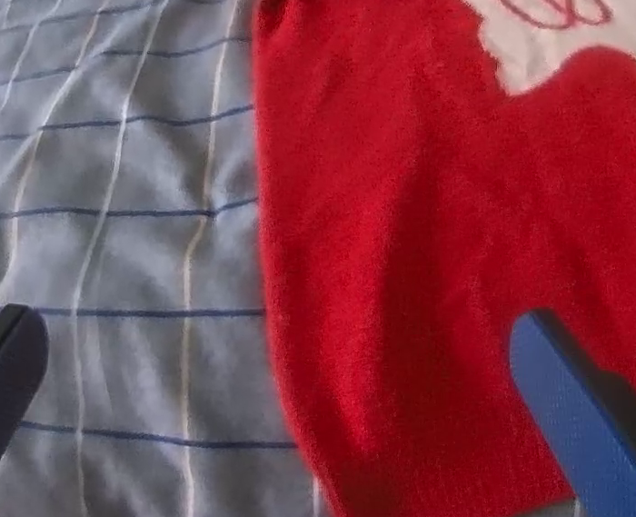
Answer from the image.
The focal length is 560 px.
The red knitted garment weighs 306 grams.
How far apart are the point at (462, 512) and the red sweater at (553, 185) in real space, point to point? 129mm.
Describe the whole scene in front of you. A red knitted garment with a white patch near the top right lies on a grey-blue cloth with a grid of dark blue, white and cream lines. The cloth is slightly wrinkled. Two gripper fingers, one dark and one blue, reach in from the left and right edges.
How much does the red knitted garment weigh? 306 grams
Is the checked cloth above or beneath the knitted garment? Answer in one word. Beneath
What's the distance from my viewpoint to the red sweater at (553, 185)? 209mm.
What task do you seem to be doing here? Handling or folding a garment
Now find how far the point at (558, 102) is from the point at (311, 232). 123mm.
